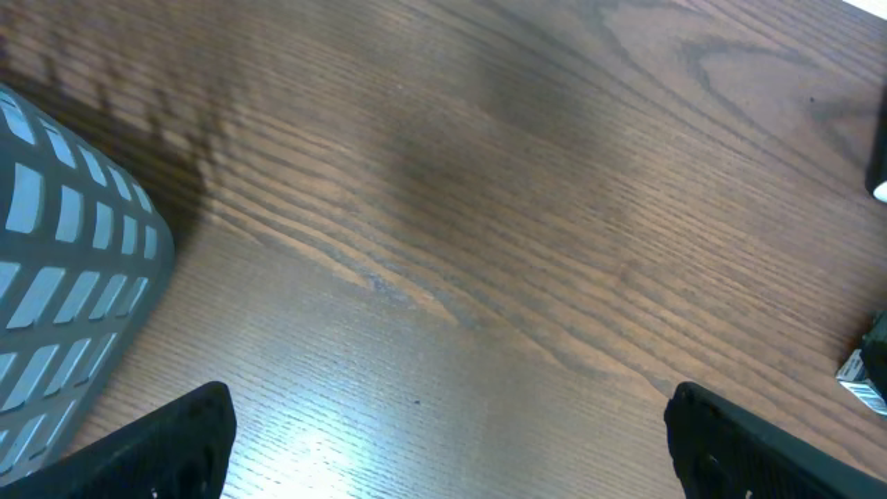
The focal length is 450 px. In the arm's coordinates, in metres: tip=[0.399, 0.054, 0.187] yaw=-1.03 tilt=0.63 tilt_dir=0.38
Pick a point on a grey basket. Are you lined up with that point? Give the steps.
Grey basket: pixel (85, 230)
Where the gripper would land if lowered straight down: (407, 352)
Offset right in the picture ≈ -0.135 m
Offset up in the picture ≈ 0.053 m
Picture right, in the arm's axes = (cos(yaw), sin(yaw)) = (cos(-1.03), sin(-1.03)) = (0.515, -0.857)
Picture up, in the arm's axes = (-sin(yaw), cos(yaw)) = (0.857, 0.515)
Move = offset right × picture right + offset up × picture up = -0.135 × (0.515, -0.857) + 0.053 × (0.857, 0.515) = (-0.024, 0.143) m
Goal = tip + move = (0.399, 0.054) + (-0.024, 0.143) = (0.375, 0.197) m
Distance to move = √((-0.024)² + 0.143²) = 0.145 m
Lined up (within 0.02 m)? 0.145 ≥ 0.02, so no
